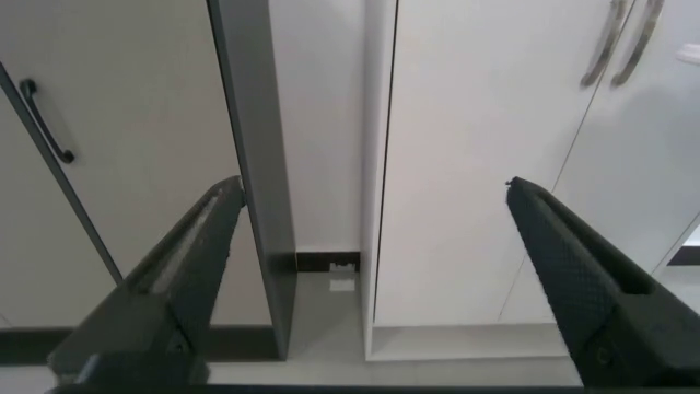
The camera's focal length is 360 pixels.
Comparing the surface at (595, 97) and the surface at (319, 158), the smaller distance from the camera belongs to the surface at (595, 97).
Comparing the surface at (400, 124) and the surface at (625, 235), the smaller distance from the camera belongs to the surface at (400, 124).
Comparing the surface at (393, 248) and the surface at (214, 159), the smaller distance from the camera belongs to the surface at (214, 159).
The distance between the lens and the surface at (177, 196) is 48.6 cm.
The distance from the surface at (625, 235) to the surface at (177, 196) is 67.0 cm.
